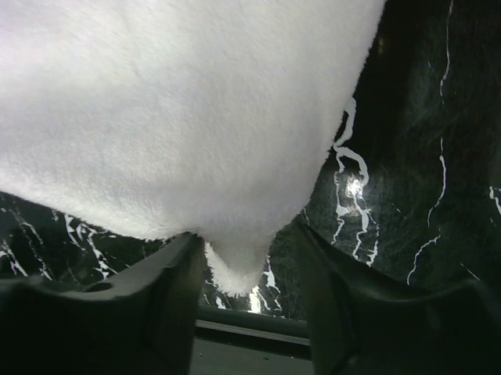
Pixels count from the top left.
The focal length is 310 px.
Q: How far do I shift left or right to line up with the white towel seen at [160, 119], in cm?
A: Left by 4.2 centimetres
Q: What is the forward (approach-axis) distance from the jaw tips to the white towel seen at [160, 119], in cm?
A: 3.9 centimetres
